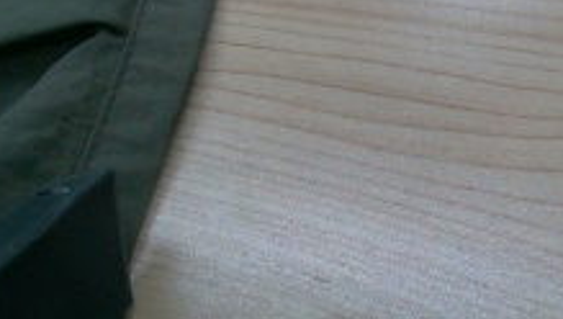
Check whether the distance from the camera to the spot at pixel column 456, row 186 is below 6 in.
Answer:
Yes
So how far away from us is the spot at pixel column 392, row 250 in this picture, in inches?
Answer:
About 4 in
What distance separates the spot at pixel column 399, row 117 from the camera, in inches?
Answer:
About 4 in
